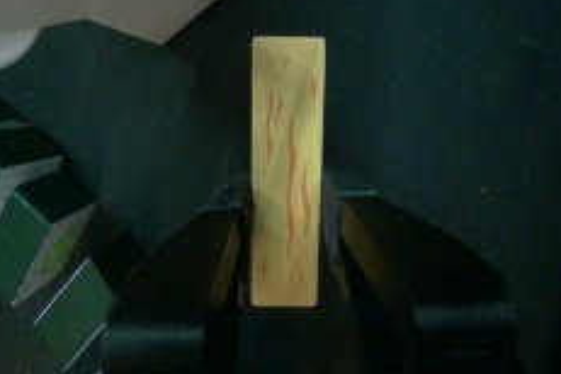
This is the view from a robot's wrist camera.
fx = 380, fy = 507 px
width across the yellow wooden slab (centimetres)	2.2
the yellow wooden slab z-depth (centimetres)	12.4
